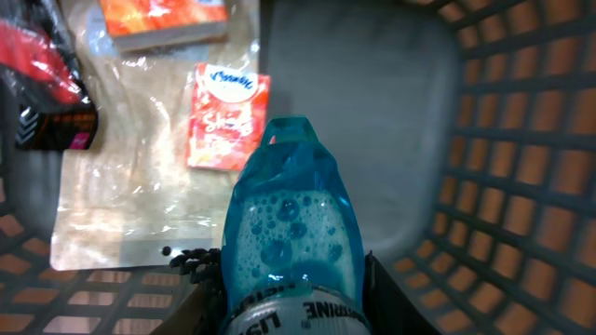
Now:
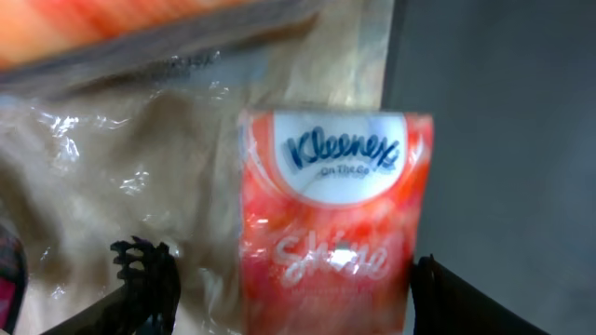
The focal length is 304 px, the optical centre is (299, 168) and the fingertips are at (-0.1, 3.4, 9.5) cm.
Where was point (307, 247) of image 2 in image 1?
[216, 119]
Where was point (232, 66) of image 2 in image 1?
[193, 52]
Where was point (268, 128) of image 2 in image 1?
[204, 68]
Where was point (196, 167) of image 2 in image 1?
[175, 92]
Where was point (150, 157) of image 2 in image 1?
[157, 83]
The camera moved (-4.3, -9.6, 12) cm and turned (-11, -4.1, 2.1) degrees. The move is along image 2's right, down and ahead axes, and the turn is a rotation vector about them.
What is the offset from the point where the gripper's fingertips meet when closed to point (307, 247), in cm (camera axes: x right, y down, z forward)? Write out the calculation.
Same point in image 1: (216, 119)
Lens distortion: small
Corrected for the turn = (216, 119) rotated by (11, 4.1, -2.1) degrees = (233, 61)
Disparity in y = 61 - 247 = -186 px
Pixels from centre = 61 - 168 = -107 px
Depth = (focal length × move down - pixels from centre × move ahead) / disparity = (304 × (-9.6) - (-107) × 12) / (-186) = (-2918.4 - (-1284)) / (-186) = -1634.4 / (-186) = 8.8 cm
Right of the camera = (x - centre x) × depth / focal length = (307 - 299) × 8.8 / 304 = 0.2 cm
Down from the camera = (y - centre y) × depth / focal length = (247 - 168) × 8.8 / 304 = 2.3 cm
Offset = (right, down, depth) - fingertips = (0.2, 2.3, 8.8) - (-0.1, 3.4, 9.5) = (0.3, -1.1, -0.7) cm
Would closing now pinch that exact spot? maybe
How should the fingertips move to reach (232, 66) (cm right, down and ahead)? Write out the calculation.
Same point in image 1: (193, 52)
Lens distortion: small
Corrected for the turn = (193, 52) rotated by (11, 4.1, -2.1) degrees = (202, -13)
Disparity in y = -13 - 66 = -79 px
Pixels from centre = -13 - 168 = -181 px
Depth = (focal length × move down - pixels from centre × move ahead) / disparity = (304 × (-9.6) - (-181) × 12) / (-79) = (-2918.4 - (-2172)) / (-79) = -746.4 / (-79) = 9.4 cm
Right of the camera = (x - centre x) × depth / focal length = (232 - 299) × 9.4 / 304 = -2.1 cm
Down from the camera = (y - centre y) × depth / focal length = (66 - 168) × 9.4 / 304 = -3.2 cm
Offset = (right, down, depth) - fingertips = (-2.1, -3.2, 9.4) - (-0.1, 3.4, 9.5) = (-2.0, -6.6, -0.1) cm
Would closing now pinch that exact spot? no
